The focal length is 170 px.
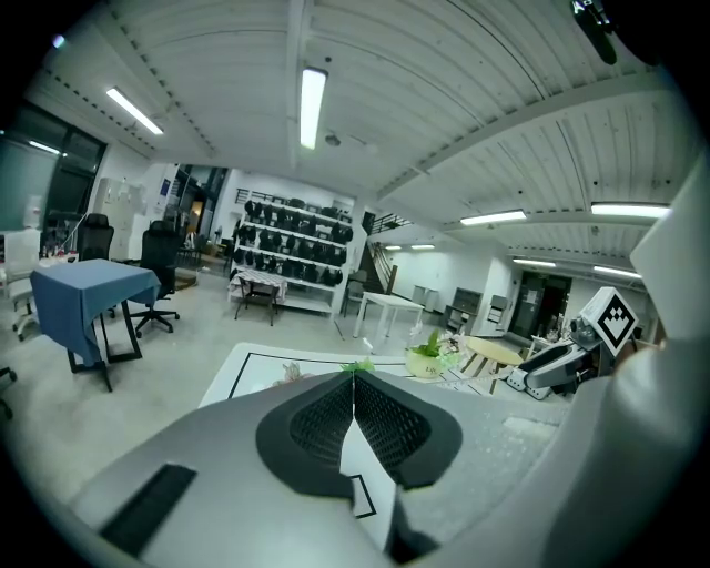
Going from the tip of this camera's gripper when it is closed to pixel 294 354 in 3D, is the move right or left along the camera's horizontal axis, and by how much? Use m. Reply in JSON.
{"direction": "left", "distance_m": 0.188}

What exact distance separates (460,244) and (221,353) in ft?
19.838

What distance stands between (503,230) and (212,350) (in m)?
5.679

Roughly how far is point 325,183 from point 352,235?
134.9 centimetres

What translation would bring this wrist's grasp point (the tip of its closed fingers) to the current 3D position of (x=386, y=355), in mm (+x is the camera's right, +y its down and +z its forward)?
(481, 946, 2199)

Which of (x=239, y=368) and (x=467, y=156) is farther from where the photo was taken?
(x=467, y=156)

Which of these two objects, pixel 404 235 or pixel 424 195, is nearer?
pixel 424 195

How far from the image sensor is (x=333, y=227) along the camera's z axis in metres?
2.958

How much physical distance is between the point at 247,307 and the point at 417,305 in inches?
112.53

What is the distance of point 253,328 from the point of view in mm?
2052

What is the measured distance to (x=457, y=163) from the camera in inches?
72.36

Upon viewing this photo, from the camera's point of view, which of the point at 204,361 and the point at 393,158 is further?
the point at 393,158

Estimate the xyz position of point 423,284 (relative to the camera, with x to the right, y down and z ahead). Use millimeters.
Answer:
(2469, -81, 5630)

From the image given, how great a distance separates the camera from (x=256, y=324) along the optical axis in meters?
2.193

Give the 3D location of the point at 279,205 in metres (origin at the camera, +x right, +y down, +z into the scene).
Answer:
(-1.287, -1.418, 2.624)

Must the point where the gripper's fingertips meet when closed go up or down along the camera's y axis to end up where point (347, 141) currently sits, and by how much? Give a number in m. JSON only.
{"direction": "up", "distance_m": 2.201}

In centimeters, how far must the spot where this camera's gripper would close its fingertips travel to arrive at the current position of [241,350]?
46.4

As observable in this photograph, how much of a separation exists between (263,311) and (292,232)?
147.6 cm

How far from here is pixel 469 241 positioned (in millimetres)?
4380

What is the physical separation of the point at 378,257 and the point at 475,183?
12.345 feet

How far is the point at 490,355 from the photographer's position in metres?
1.029

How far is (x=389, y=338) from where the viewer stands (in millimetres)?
2943

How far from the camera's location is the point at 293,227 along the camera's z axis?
110.61 inches

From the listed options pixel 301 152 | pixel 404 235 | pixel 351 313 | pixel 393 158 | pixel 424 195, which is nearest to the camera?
pixel 393 158

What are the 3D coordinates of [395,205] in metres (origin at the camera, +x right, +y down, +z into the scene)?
(1.010, -1.929, 3.690)

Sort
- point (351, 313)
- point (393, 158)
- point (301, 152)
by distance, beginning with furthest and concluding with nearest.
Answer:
point (351, 313)
point (301, 152)
point (393, 158)

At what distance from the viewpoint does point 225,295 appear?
9.295 ft
